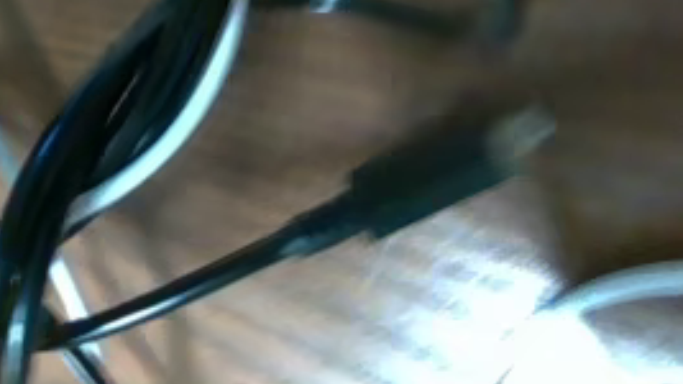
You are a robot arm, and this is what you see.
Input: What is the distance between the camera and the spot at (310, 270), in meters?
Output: 0.141 m.
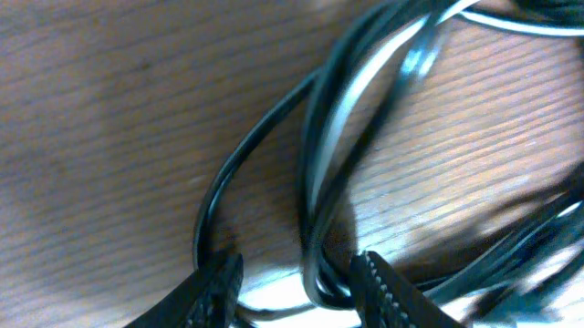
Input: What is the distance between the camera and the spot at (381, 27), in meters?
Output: 0.087 m.
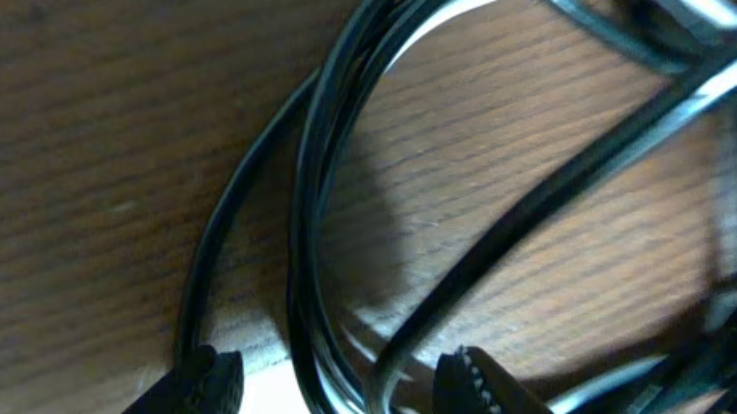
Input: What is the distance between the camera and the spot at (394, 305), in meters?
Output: 0.114 m.
